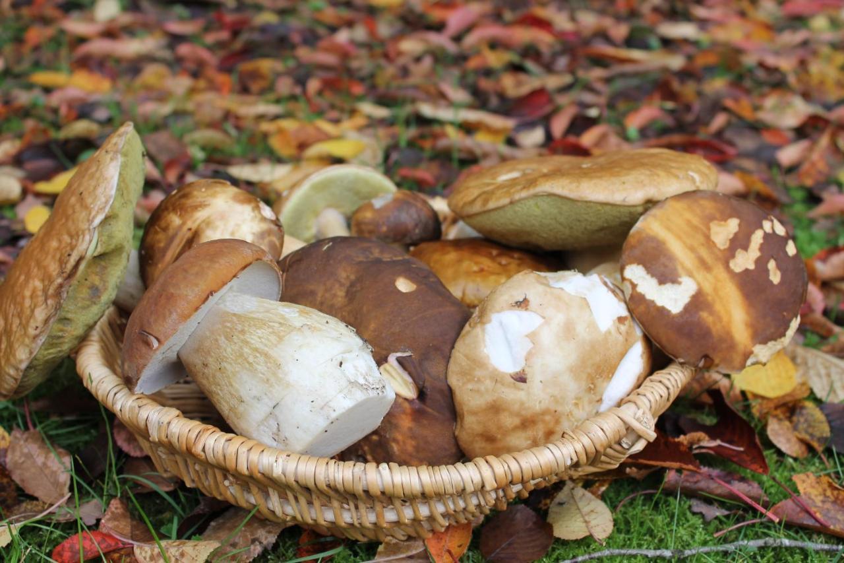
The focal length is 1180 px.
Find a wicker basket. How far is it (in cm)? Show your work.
Position in the image: (359, 482)
Edge pixels: (85, 385), (638, 449)
Apparent span = √((638 - 85)² + (449 - 385)²) = 557 px
True span ≈ 32.4 cm
Distance = focal length · true span / apparent span = 1180 · 32.4 / 557 = 68.6 cm
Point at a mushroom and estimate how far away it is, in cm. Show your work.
Position in the image: (253, 351)
Edge pixels: (147, 290), (380, 422)
Apparent span = √((380 - 147)² + (422 - 290)²) = 268 px
True span ≈ 15.9 cm
Distance = focal length · true span / apparent span = 1180 · 15.9 / 268 = 70.0 cm
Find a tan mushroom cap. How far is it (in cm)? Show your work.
Position in the image: (575, 195)
Edge pixels: (455, 212), (717, 174)
Apparent span = √((717 - 455)² + (212 - 174)²) = 265 px
True span ≈ 17.8 cm
Distance = focal length · true span / apparent span = 1180 · 17.8 / 265 = 79.3 cm
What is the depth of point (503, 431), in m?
0.71
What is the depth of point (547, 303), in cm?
72.0
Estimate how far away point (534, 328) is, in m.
0.71
